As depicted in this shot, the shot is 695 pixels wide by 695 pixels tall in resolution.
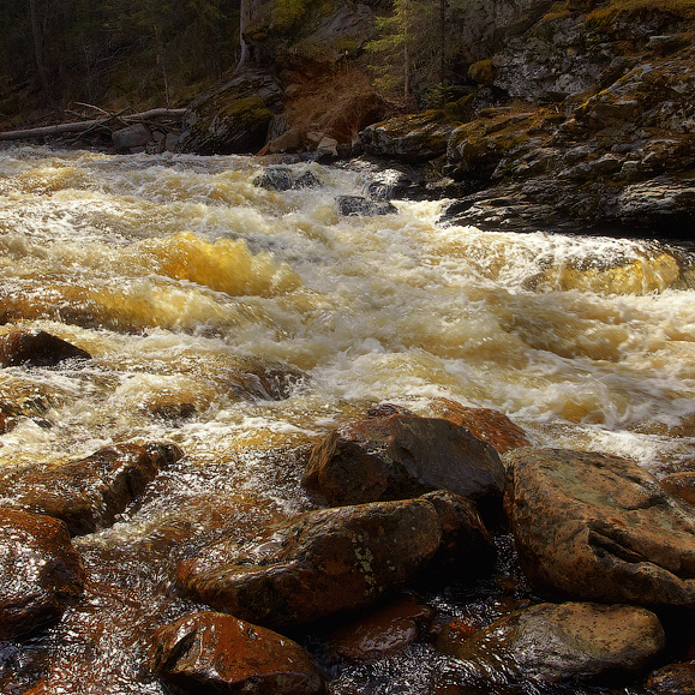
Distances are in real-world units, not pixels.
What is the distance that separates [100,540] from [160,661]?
1113 millimetres

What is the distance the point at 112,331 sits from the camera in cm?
681

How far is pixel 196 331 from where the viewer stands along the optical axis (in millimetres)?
7100

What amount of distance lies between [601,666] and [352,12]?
72.1 feet

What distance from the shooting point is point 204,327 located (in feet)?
23.6

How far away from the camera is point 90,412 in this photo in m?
5.20

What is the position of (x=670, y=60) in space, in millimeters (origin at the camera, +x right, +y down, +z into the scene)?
(5847, -5209, 11805)

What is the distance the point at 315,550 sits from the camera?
3.41 m

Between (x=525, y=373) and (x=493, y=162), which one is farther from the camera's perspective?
(x=493, y=162)

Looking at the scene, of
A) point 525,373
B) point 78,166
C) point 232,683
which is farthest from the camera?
point 78,166

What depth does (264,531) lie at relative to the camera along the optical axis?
12.9ft

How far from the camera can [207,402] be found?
5.54 m

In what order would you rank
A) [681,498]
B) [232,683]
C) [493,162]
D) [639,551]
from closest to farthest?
[232,683] → [639,551] → [681,498] → [493,162]

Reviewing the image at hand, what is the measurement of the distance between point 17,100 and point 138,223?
23897 millimetres

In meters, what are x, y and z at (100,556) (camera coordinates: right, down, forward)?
(-1.36, 1.14, 3.75)

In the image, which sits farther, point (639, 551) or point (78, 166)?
point (78, 166)

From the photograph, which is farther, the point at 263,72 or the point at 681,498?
the point at 263,72

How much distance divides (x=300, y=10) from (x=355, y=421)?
20569mm

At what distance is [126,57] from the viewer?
1159 inches

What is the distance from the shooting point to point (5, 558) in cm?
334

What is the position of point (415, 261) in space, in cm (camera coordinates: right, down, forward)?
(105, -135, 1021)

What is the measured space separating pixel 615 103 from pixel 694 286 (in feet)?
14.2

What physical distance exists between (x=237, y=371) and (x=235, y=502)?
2.00 metres
